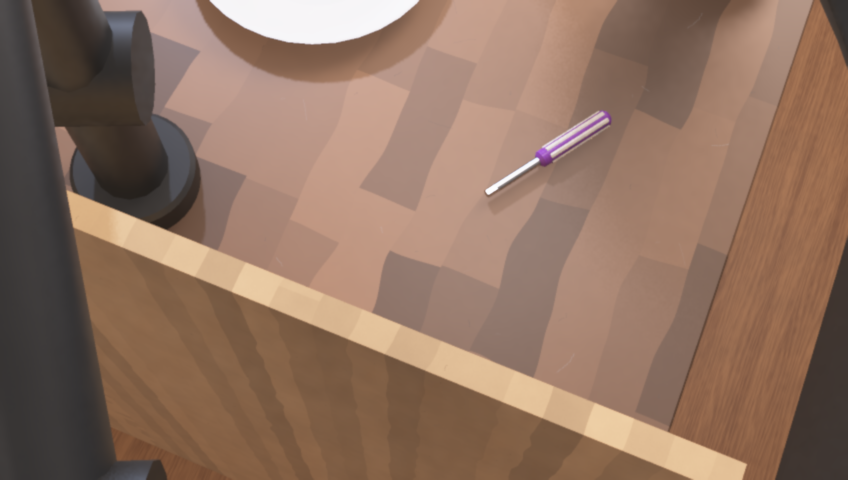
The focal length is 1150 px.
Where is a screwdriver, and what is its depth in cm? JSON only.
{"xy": [557, 148], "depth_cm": 98.5}
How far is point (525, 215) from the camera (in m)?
0.98
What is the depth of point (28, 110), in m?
0.52
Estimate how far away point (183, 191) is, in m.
0.94
